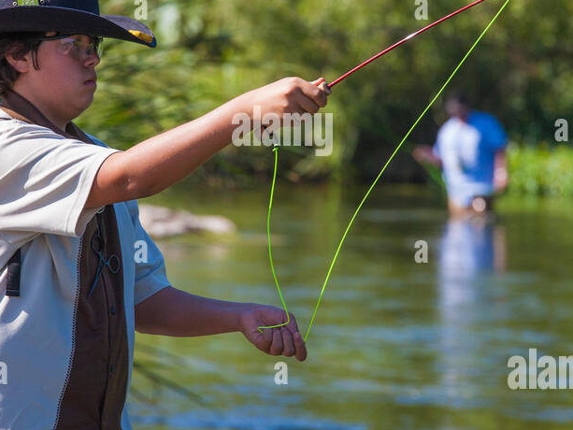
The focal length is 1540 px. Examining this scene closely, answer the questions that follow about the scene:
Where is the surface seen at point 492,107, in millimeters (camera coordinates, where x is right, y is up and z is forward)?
(5082, 2645, 38052)

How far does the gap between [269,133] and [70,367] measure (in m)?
0.66

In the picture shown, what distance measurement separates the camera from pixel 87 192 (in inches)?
123

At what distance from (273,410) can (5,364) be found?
6106 mm

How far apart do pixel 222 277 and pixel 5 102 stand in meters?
12.6

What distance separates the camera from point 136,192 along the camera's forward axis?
10.1 ft

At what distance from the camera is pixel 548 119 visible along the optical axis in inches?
1467

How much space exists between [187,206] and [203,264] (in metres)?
11.3

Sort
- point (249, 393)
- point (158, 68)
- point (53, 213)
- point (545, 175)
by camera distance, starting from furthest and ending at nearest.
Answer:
1. point (545, 175)
2. point (249, 393)
3. point (158, 68)
4. point (53, 213)

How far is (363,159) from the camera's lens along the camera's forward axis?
3730 cm

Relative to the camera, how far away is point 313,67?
3624 centimetres

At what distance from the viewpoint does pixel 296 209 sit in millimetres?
27132

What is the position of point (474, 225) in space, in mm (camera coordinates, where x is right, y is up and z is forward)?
(2537, -144, 20830)

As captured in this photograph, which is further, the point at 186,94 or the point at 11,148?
the point at 186,94

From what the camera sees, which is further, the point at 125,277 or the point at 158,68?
the point at 158,68

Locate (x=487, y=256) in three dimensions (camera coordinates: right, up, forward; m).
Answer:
(2.32, -0.48, 17.85)

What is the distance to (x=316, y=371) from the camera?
1071cm

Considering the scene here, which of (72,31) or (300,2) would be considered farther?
(300,2)

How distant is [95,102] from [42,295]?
15.5 ft

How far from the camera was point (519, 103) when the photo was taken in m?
37.8

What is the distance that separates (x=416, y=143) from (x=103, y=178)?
35154mm

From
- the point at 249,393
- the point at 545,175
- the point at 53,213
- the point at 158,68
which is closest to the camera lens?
the point at 53,213

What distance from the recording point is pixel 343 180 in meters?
36.3
